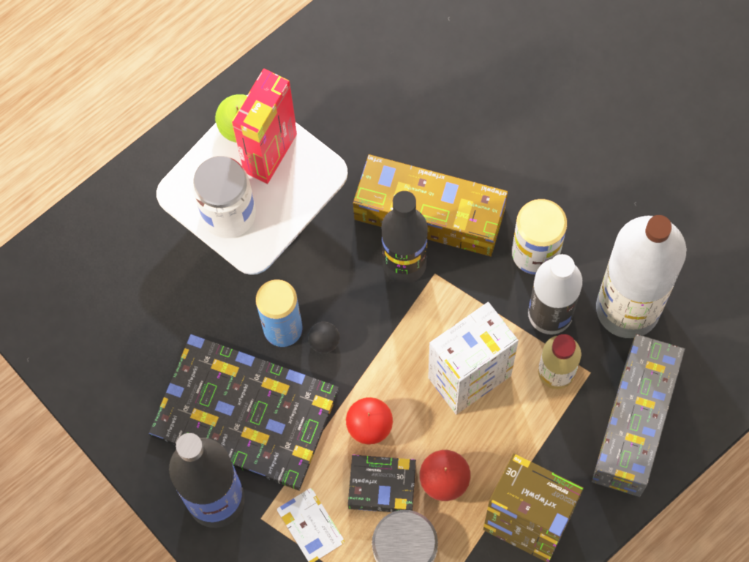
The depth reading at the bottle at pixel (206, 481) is 2.1 meters.
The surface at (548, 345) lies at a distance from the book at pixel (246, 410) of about 0.4 meters.
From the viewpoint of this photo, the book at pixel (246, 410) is 2.3 meters away.
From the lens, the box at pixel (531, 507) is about 2.1 meters away.
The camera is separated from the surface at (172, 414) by 2.3 meters.
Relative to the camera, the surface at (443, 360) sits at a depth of 2.2 meters.
